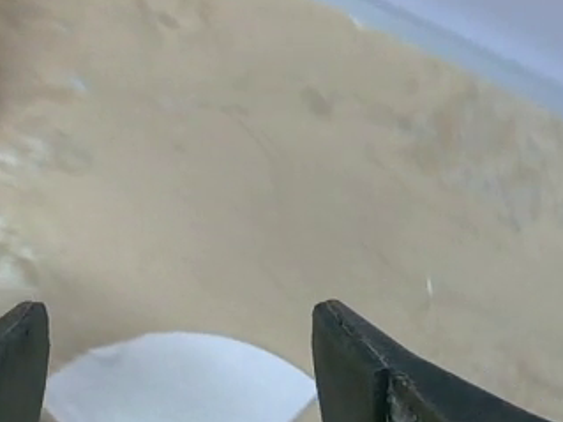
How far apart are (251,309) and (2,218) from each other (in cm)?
16.4

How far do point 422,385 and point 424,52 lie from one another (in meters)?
0.41

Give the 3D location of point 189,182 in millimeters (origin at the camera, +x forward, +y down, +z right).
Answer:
(431, -17, -58)

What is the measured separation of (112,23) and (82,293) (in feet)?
0.64

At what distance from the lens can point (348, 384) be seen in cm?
12.0

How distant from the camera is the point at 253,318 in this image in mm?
402

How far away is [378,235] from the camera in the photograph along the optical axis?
42.8 cm

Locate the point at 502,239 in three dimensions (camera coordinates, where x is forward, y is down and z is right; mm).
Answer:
(433, 17, 130)

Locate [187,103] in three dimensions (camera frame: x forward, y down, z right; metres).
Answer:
(0.453, -0.070, -0.062)

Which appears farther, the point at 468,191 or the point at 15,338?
the point at 468,191

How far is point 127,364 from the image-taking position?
38.5 centimetres

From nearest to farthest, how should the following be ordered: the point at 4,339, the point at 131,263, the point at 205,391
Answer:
the point at 4,339
the point at 205,391
the point at 131,263

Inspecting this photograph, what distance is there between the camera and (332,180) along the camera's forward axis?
44.0 centimetres

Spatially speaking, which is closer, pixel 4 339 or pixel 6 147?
pixel 4 339

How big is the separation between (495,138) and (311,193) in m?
0.12

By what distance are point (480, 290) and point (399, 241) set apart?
54 mm

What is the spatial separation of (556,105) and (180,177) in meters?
0.25

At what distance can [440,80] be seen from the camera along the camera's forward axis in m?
0.47

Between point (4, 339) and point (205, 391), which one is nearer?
point (4, 339)

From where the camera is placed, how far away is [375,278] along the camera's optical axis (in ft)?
1.37

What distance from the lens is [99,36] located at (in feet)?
1.54

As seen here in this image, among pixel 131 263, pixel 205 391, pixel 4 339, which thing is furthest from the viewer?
pixel 131 263

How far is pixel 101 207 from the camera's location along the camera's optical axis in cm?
42.0
